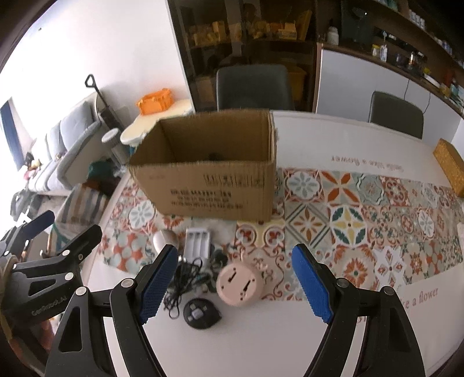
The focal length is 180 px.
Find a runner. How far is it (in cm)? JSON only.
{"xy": [348, 220], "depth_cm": 30.6}
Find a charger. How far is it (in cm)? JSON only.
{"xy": [197, 243], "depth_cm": 31.5}
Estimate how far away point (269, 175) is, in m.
0.220
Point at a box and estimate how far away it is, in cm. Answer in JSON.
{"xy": [209, 186], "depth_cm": 25.4}
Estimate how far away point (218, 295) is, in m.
0.262
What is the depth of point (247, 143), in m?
0.351
